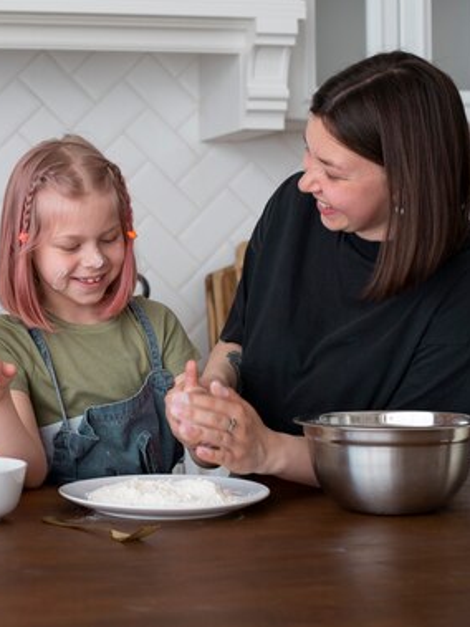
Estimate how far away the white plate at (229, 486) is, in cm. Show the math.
Opposite edges: (60, 495), (269, 495)
Real size ≈ 23.6 cm
Size in the image = 269 - 60 = 209 px
Focal length ≈ 1280 px
Distance = focal length * real size / size in the image = 1280 * 23.6 / 209 = 144.5 cm
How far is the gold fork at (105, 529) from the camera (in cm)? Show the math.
Opposite edges: (42, 520), (153, 531)
Real size ≈ 11.8 cm
Size in the image = sqrt((153 - 42)^2 + (531 - 520)^2) = 112 px
Distance = focal length * real size / size in the image = 1280 * 11.8 / 112 = 134.9 cm
